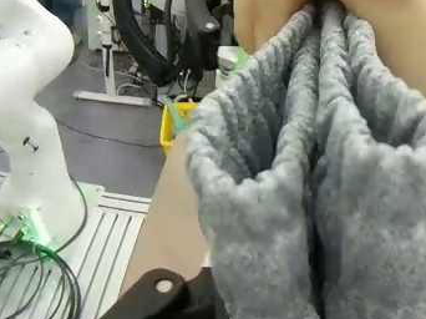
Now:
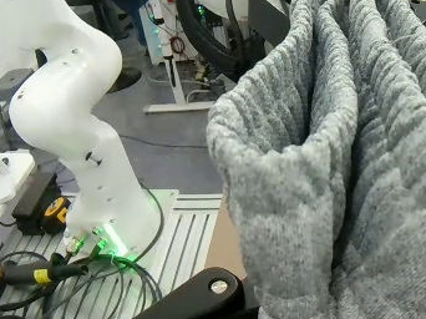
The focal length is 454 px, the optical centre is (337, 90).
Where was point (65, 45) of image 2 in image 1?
[18, 25]
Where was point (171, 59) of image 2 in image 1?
[109, 48]
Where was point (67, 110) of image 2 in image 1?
[13, 92]
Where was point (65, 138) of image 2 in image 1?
[6, 120]
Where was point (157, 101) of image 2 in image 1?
[88, 88]
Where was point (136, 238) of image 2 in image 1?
[59, 229]
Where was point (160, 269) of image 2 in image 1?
[79, 263]
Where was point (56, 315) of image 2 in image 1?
out of view
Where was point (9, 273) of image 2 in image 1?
out of view
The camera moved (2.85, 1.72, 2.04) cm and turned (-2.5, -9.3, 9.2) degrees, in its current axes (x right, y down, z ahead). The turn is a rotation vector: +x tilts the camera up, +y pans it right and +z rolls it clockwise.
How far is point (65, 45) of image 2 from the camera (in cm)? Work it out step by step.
Match in image 1: (18, 25)
Lens distortion: too large to triangulate
Estimated depth ≈ 63.8 cm
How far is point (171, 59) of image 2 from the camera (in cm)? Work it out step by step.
Match in image 1: (109, 48)
Lens distortion: too large to triangulate
Estimated depth ≈ 254.7 cm
